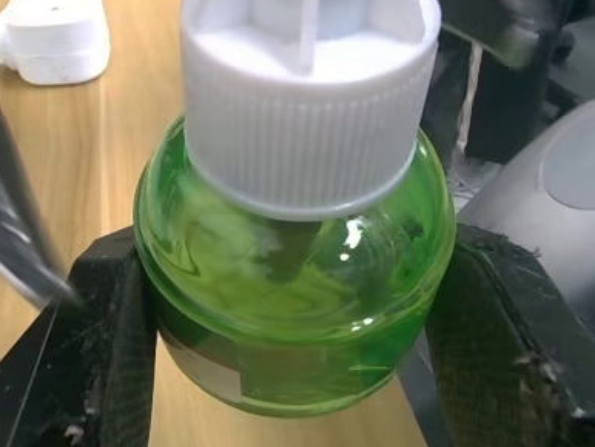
- Distance, the white mosquito repellent heater at (47, 34) to the bottle at (292, 267), in mm?
- The direct distance between the white mosquito repellent heater at (47, 34) and the bottle at (292, 267) works out to 329 millimetres.
- Distance, point (60, 124) to point (495, 184), in mm?
- The direct distance between point (60, 124) and point (495, 184) works out to 248 millimetres.
- Distance, point (51, 144) to point (404, 292), in mm?
- The direct distance between point (51, 144) and point (404, 292) works out to 278 millimetres.
- Distance, point (356, 309) to point (105, 174), in mm?
- The direct distance between point (356, 309) and point (105, 174) works out to 240 millimetres.
- depth from camera for the bottle at (292, 267)
(in mm)
- By my estimate, the bottle at (292, 267) is 68 millimetres from the camera.
- What distance is the white mosquito repellent heater at (47, 34) from the camera at, in mm?
- From the viewpoint of this photo, the white mosquito repellent heater at (47, 34) is 339 millimetres away.
- Is it more than 760 millimetres from the camera to point (51, 144)? (Y/N)
- N.
- Say which is more distant from the camera: point (404, 292) or point (495, 184).
- Of the pair point (404, 292) and point (495, 184), the one farther out is point (495, 184).
